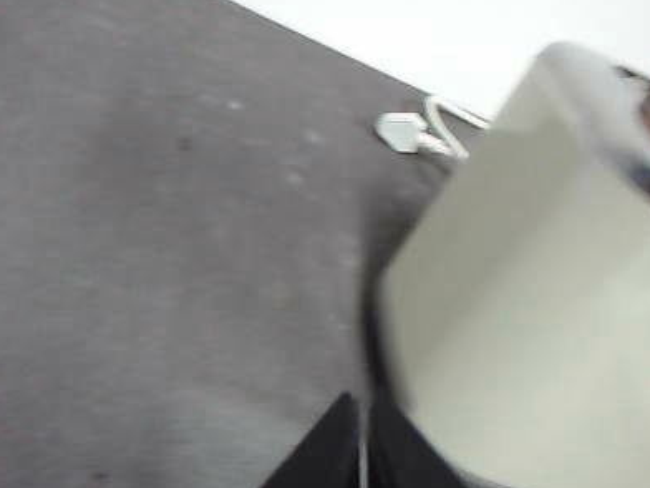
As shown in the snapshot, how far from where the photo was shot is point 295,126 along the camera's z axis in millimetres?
590

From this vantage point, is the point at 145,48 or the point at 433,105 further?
the point at 433,105

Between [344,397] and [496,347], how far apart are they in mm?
213

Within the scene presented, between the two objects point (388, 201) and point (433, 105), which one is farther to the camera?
point (433, 105)

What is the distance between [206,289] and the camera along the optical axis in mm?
397

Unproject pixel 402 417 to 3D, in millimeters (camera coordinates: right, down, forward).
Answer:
(11, 25, 107)

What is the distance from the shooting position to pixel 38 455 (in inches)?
11.27

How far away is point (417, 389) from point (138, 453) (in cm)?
12.8

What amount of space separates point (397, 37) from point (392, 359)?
465mm

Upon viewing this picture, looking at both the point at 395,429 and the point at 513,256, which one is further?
the point at 513,256

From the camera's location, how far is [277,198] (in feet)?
1.64

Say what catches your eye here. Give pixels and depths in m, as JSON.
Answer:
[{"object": "toaster", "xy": [601, 347], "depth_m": 0.298}]

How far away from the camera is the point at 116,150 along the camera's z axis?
458mm

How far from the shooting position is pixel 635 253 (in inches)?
10.87

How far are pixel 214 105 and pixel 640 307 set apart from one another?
1.185 feet

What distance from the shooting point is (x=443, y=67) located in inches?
30.73

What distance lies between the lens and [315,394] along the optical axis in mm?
374

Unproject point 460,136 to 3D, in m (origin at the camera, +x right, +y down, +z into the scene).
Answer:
(0.133, -0.106, 0.734)
